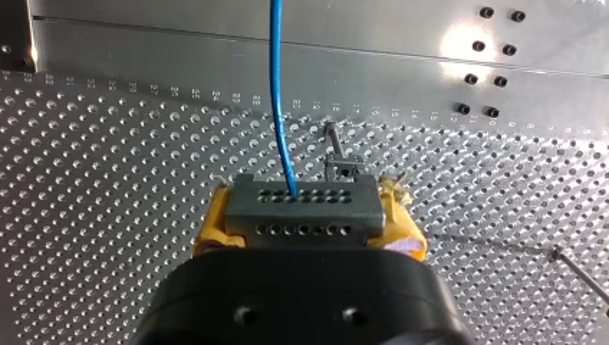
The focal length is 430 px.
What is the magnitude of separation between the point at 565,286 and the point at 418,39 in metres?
0.347

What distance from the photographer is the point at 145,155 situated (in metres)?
0.447

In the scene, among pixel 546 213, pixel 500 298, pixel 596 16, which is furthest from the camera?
pixel 500 298

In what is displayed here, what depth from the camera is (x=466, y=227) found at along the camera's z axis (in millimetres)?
483

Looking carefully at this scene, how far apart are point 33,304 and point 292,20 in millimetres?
443

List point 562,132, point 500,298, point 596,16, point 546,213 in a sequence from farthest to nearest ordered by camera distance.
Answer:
point 500,298, point 546,213, point 562,132, point 596,16

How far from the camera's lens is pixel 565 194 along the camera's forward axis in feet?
1.542

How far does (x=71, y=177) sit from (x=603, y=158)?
0.563 metres

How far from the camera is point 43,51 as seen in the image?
408 mm

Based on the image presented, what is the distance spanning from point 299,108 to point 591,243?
0.368 m

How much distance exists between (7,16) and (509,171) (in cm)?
51.4

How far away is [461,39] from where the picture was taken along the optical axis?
41.0 cm

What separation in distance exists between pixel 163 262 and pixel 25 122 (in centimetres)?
20.2

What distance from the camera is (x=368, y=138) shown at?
444mm

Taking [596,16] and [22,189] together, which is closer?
[596,16]

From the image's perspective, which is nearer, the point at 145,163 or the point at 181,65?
the point at 181,65

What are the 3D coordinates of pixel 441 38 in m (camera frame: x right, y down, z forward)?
(0.131, -0.132, 0.409)

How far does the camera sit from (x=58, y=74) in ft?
1.367

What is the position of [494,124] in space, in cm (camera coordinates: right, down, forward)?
(19.5, -5.4, 44.0)

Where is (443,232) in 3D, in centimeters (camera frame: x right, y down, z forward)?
(15.7, 6.2, 48.5)

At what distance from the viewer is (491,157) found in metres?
0.453

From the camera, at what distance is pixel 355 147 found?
0.446 metres

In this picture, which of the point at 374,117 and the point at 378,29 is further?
the point at 374,117
